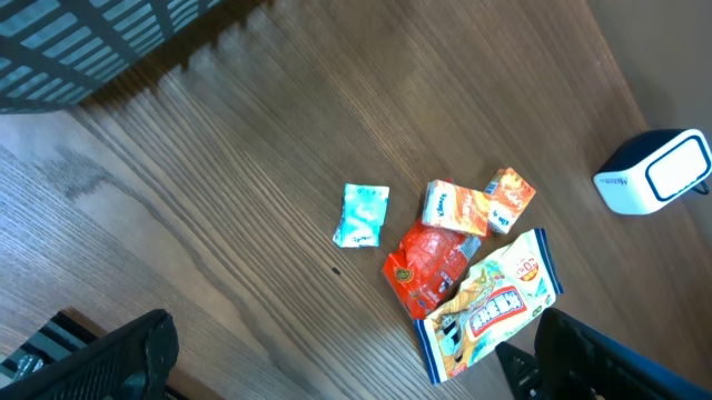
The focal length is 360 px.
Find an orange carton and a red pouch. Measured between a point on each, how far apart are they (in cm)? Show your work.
Orange carton: pixel (510, 190), depth ≈ 46.8 cm
Red pouch: pixel (424, 267), depth ≈ 43.1 cm
Offset in the image plane ≈ 15.1 cm
Depth offset = 46.8 − 43.1 = 3.7 cm
Total distance = √(offset in the image plane² + depth offset²) = √(15.1² + 3.7²) = 15.5 cm
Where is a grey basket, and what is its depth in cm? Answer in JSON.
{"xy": [72, 40], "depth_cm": 20.5}
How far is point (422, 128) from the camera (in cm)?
44.7
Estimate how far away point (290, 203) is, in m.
0.405
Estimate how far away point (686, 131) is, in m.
0.481
